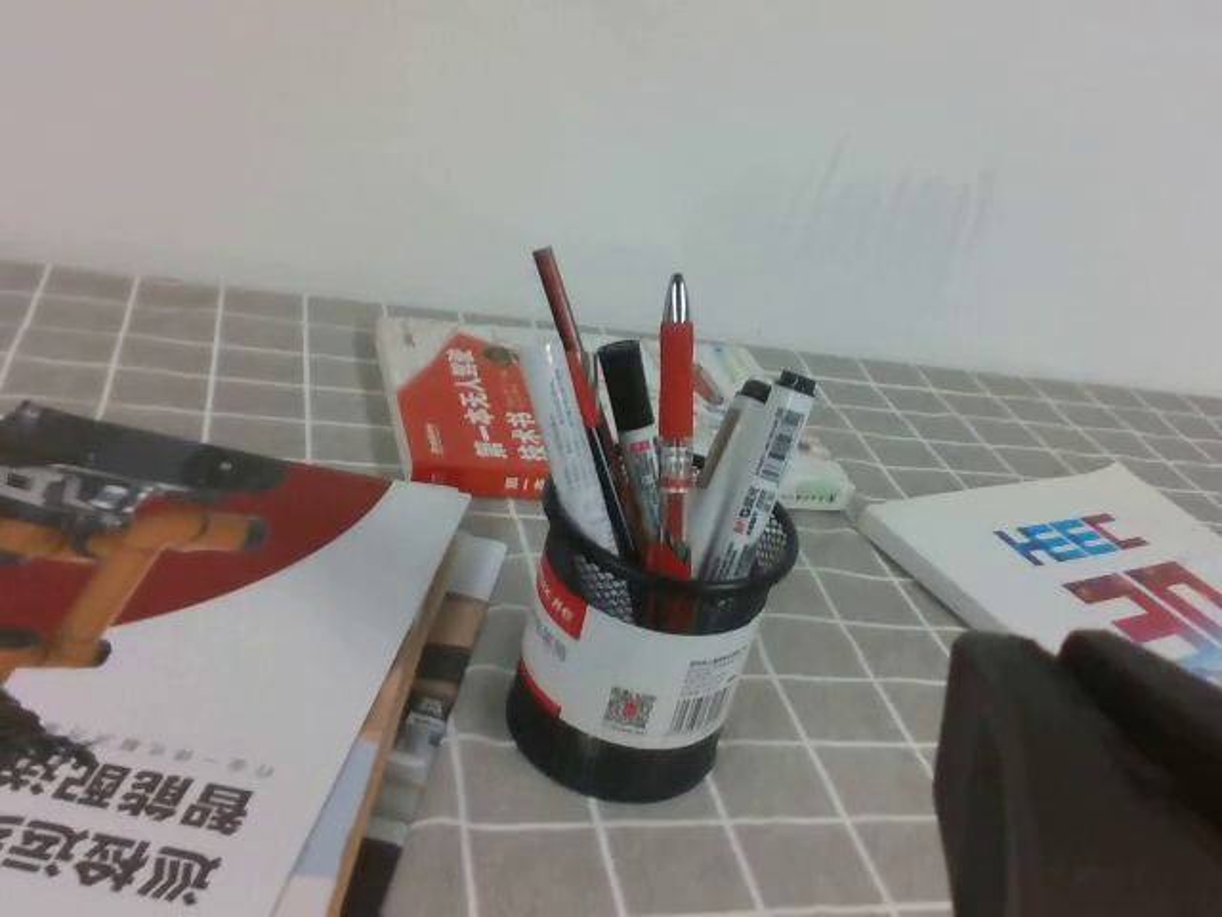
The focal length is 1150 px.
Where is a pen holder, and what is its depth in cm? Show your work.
Pixel: (617, 705)
Opposite edges: (528, 622), (745, 661)
Size in pixels = √((745 - 528)² + (661 - 622)²) = 220 px
True size ≈ 7.7 cm
Depth = focal length · true size / size in pixels = 1150 · 7.7 / 220 = 40.2 cm
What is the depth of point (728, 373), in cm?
72.6
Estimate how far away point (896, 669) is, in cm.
51.8
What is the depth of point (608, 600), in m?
0.376
